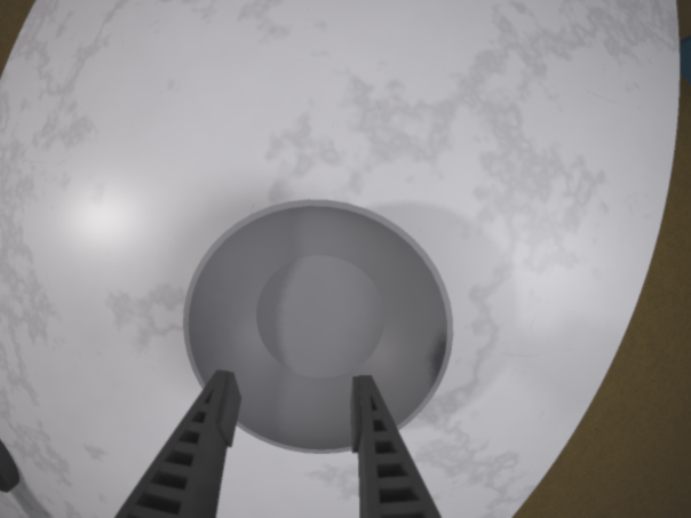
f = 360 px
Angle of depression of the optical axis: 83°
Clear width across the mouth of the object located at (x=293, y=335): 11.6 cm
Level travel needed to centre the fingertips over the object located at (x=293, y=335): 0.4 cm
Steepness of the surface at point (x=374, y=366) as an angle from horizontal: 40°
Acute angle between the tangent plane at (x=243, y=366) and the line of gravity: 43°
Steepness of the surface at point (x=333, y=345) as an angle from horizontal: 0°
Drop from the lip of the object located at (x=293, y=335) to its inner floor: 3.4 cm
